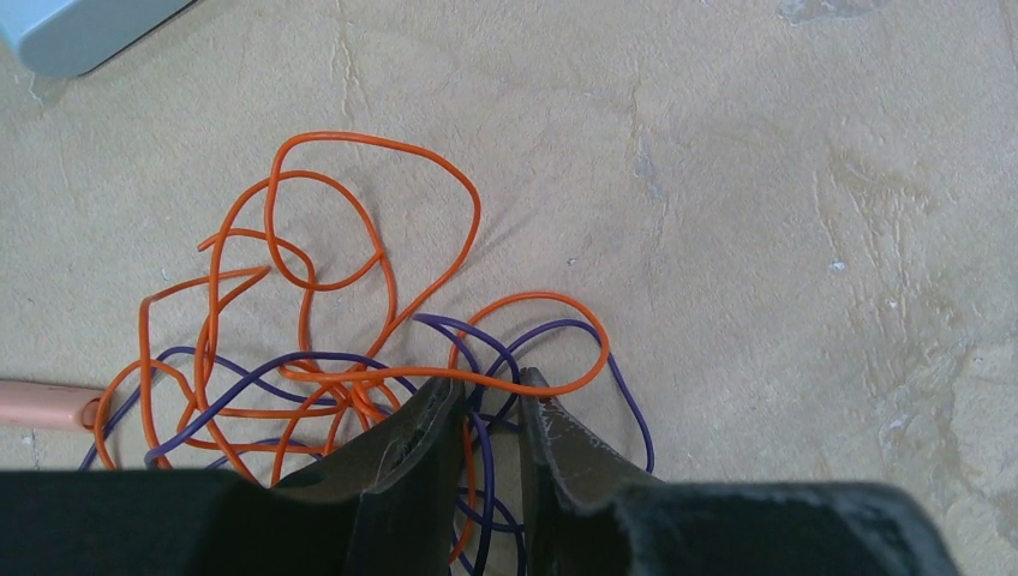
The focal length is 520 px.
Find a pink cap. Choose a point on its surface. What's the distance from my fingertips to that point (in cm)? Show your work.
Where the fingertips would meet: pixel (489, 380), depth ≈ 14.8 cm
Pink cap: pixel (36, 405), depth ≈ 14.6 cm
Forward = object depth − fingertip depth = 14.6 − 14.8 = -0.2 cm
Right of the fingertips ≈ -13.0 cm
Down from the fingertips ≈ 0.7 cm
Distance = √(forward² + right² + down²) = √((-0.2)² + (-13.0)² + 0.7²) = 13.0 cm
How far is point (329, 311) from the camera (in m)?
0.156
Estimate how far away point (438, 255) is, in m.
0.157
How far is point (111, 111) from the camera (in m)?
0.162
